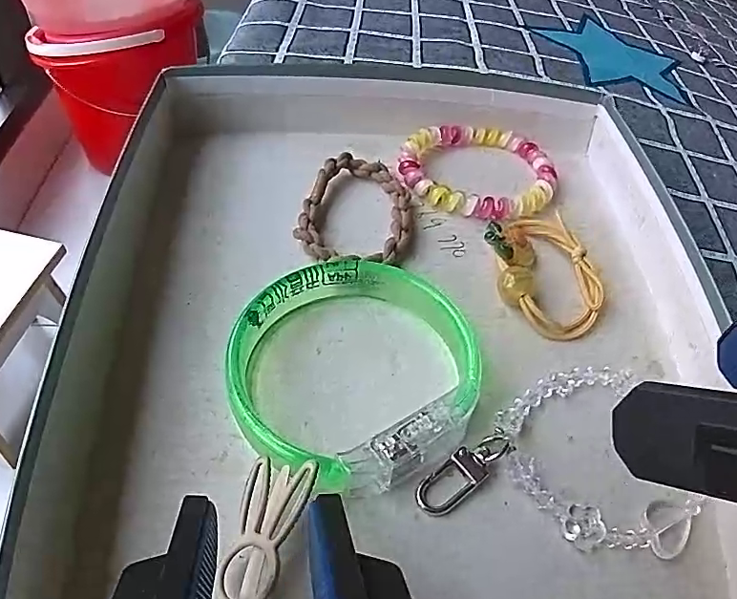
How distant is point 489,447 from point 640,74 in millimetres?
321

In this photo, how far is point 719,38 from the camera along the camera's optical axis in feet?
1.503

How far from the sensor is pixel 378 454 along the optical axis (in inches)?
6.01

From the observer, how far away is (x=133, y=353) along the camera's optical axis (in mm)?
181

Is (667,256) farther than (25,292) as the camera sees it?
No

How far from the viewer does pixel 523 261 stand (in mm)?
217

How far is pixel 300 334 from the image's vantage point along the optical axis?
0.623ft

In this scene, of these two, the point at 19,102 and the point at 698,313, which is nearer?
the point at 698,313

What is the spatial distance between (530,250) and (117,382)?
0.509ft

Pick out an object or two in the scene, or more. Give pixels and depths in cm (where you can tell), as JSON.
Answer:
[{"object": "grey tray", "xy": [695, 290], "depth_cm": 19.1}, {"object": "clear bead chain", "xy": [584, 523]}, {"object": "green bangle", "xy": [250, 341]}, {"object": "beige rabbit hair clip", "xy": [260, 551], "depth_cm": 13.9}, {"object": "brown braided band", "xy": [313, 205]}, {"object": "yellow cord charm", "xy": [551, 284]}]

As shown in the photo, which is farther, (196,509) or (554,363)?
(554,363)

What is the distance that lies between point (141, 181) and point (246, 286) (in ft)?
0.197

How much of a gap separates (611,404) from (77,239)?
1.039 m

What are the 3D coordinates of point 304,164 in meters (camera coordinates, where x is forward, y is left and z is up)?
(0.249, 0.026, 0.058)

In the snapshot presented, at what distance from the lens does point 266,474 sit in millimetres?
151

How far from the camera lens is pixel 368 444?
0.154 metres

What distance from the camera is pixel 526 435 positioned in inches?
6.86

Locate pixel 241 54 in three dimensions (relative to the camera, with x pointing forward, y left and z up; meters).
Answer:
(0.322, 0.070, 0.146)
